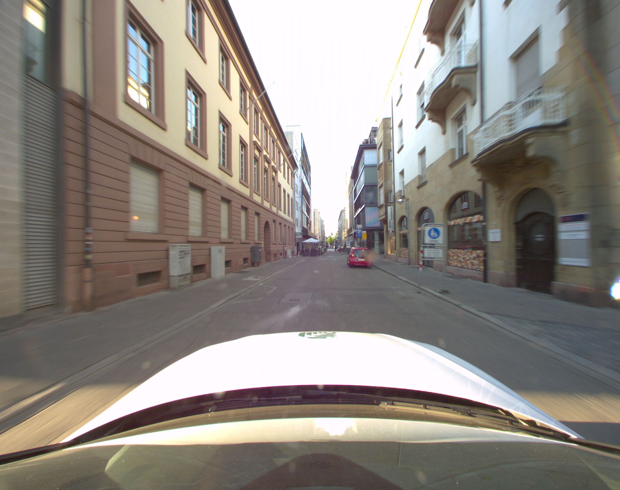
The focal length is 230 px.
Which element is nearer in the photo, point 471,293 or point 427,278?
point 471,293

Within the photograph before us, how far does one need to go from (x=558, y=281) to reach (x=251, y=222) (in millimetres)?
15234

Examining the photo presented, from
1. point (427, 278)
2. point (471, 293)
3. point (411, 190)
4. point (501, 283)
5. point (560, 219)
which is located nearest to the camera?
point (560, 219)

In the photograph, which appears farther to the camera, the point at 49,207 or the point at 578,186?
the point at 578,186

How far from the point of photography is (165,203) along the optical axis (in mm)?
7945

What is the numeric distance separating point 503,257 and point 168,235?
11371 millimetres

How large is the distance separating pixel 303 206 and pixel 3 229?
43763 millimetres

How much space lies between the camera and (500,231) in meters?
7.80

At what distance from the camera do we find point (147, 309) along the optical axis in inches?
227

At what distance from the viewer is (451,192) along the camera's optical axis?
35.6 ft

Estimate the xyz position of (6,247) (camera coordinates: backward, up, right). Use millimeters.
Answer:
(-4042, -61, -5360)

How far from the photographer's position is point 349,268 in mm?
15832

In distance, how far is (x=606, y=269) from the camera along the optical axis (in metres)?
5.04

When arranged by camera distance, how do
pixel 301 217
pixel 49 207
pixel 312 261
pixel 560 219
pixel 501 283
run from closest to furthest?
pixel 49 207 < pixel 560 219 < pixel 501 283 < pixel 312 261 < pixel 301 217

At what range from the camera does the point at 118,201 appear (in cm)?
612

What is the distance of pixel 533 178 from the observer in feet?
21.2

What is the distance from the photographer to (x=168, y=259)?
801 cm

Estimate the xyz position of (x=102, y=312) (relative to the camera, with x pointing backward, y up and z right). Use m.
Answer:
(-5.35, -1.57, -4.88)

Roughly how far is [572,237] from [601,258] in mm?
624

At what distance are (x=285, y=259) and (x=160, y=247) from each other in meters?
19.6

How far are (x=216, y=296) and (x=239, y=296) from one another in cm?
70

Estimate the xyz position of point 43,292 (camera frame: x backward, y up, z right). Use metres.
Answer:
(-4.76, -0.99, -5.56)

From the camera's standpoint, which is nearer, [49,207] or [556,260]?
[49,207]
